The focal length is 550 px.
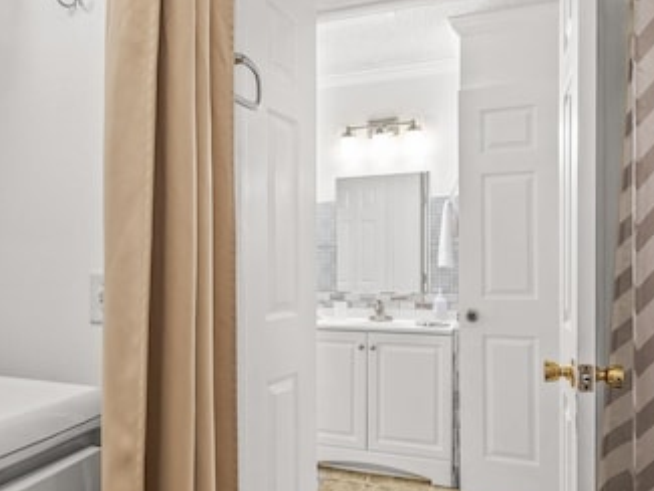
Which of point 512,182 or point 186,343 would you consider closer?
point 186,343

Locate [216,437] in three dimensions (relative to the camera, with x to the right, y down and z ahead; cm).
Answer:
(-25, 44, 122)

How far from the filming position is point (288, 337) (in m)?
1.73

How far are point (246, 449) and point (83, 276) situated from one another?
635mm

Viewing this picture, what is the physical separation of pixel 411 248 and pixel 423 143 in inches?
29.2

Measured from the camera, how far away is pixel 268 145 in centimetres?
165

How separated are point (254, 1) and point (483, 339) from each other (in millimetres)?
2051

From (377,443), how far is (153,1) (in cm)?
285

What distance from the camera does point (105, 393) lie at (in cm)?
96

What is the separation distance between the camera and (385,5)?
2136 millimetres

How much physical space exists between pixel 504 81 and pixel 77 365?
8.18 ft

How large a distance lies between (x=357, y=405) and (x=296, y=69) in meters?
2.16

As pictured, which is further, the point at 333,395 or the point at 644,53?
the point at 333,395

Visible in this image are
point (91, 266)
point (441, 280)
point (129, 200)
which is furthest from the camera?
point (441, 280)

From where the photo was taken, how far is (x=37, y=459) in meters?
0.92

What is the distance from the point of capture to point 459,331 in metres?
3.00

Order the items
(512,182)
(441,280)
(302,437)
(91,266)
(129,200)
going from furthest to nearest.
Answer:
(441,280) → (512,182) → (302,437) → (91,266) → (129,200)

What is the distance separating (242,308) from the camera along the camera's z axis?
1.47 m

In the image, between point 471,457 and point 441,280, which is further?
point 441,280

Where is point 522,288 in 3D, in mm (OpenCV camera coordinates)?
(984, 224, 2836)

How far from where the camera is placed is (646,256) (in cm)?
147

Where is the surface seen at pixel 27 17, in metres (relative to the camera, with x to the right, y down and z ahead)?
(-0.73, -0.56, 1.31)

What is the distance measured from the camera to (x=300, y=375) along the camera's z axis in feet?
5.94
